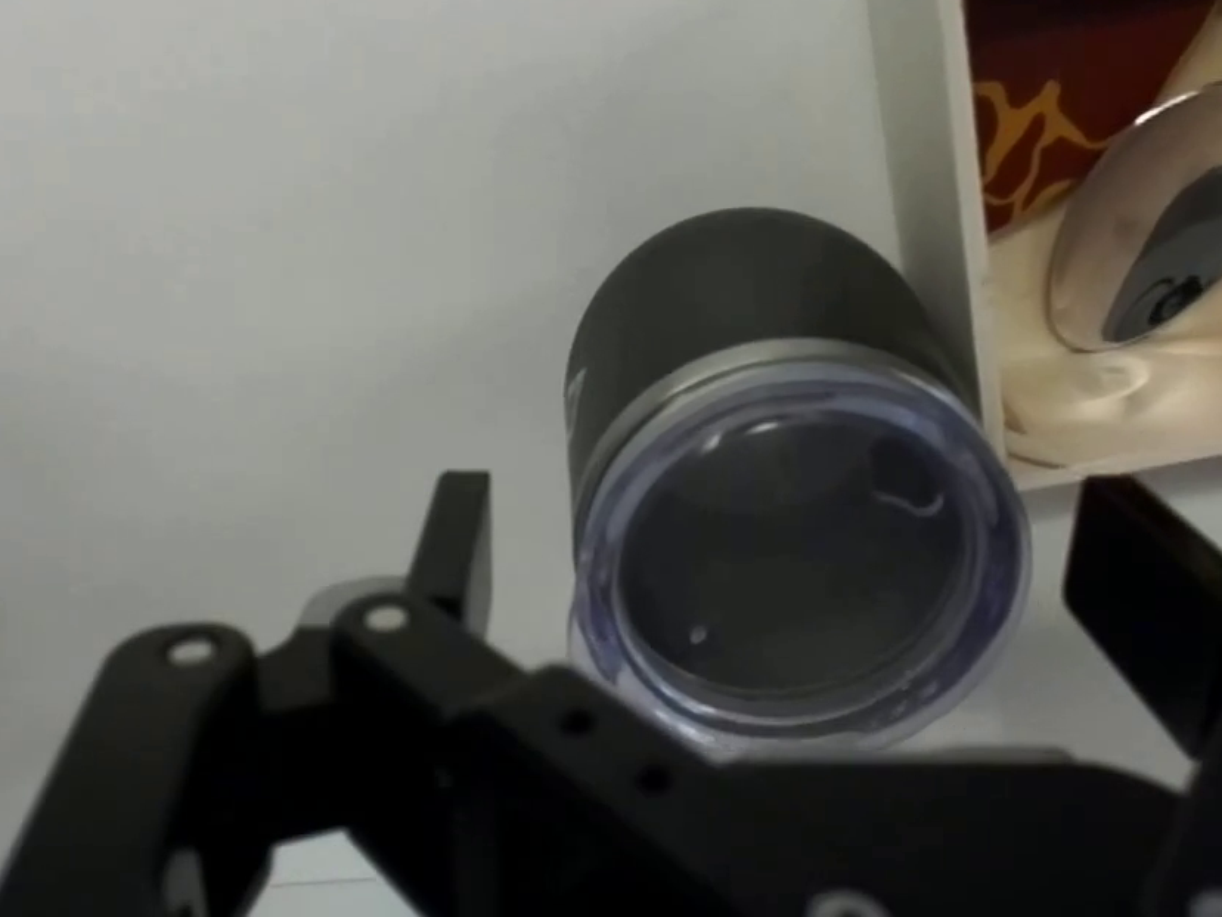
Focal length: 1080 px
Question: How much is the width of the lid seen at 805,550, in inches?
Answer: 3.1 in

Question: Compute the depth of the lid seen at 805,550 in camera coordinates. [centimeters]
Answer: 19.6 cm

